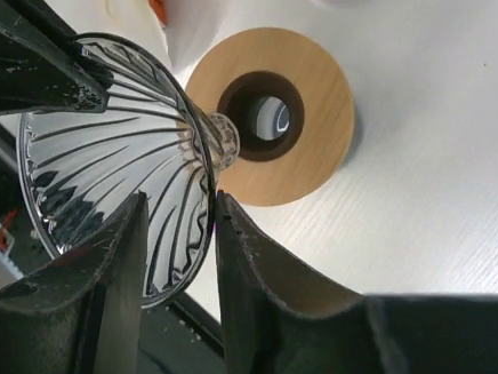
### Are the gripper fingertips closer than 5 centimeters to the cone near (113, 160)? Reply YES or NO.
NO

